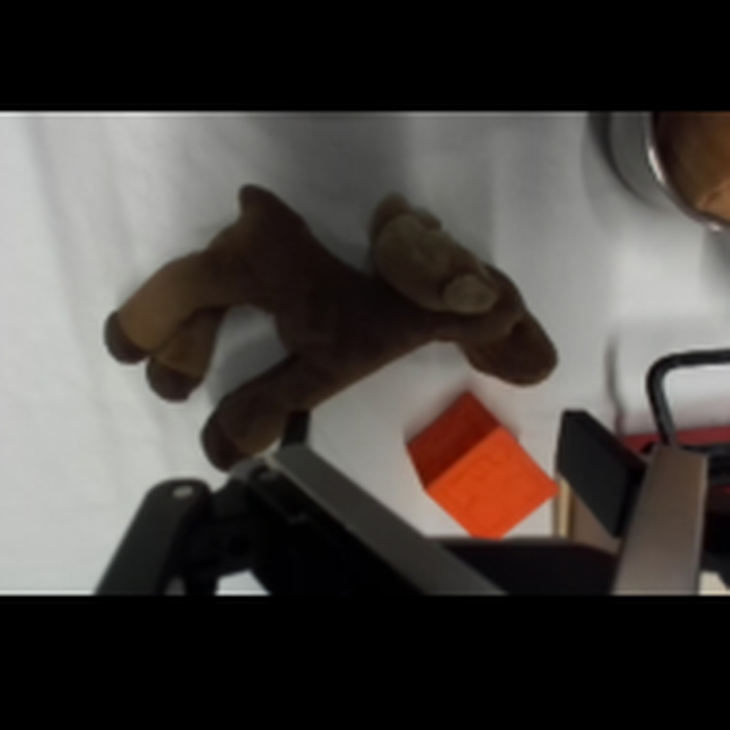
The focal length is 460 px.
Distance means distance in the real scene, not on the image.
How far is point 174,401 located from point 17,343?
9.8cm

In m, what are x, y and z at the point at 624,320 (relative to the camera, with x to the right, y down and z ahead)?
(0.162, -0.028, 0.298)

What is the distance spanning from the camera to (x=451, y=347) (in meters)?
0.29

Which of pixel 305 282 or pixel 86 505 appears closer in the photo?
pixel 305 282

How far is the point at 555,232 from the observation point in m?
0.28

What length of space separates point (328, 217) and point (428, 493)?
0.559ft

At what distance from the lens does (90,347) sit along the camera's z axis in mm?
262

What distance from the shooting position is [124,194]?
9.49 inches

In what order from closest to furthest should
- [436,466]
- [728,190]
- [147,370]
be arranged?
[728,190] < [147,370] < [436,466]

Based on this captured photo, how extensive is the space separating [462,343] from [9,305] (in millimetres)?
250

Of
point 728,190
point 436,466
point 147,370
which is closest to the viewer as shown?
point 728,190

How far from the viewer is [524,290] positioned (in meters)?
0.28

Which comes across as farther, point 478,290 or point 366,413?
point 366,413

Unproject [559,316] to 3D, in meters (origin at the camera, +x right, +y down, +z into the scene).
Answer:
(0.119, -0.030, 0.292)

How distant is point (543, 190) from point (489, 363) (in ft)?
0.35

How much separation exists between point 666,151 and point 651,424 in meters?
0.18

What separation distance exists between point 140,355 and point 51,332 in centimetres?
6.7

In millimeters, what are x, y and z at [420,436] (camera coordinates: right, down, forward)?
(35, 46, 301)

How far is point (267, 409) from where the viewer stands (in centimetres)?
23.2

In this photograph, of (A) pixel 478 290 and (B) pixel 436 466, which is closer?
(A) pixel 478 290

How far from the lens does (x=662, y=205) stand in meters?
0.27

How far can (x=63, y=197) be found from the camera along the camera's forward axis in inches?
9.35

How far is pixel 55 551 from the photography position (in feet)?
0.97
